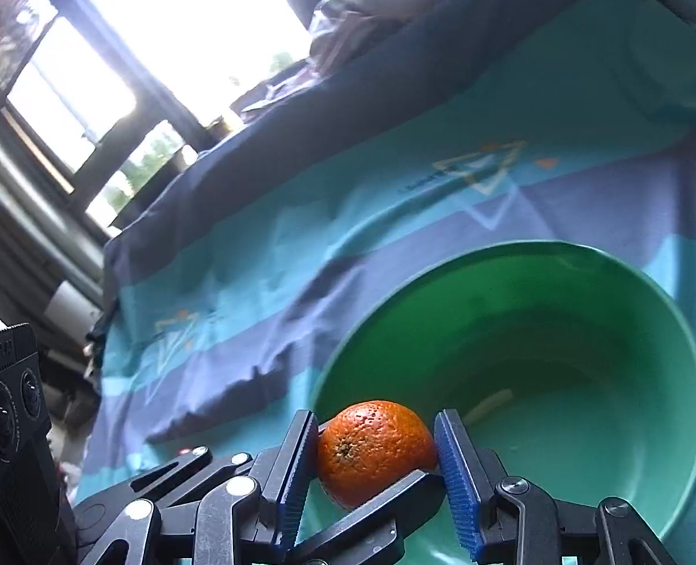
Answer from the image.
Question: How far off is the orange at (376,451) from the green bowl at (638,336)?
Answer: approx. 15.5 cm

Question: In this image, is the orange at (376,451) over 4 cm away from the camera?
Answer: yes

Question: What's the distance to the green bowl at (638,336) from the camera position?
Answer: approx. 14.2 cm

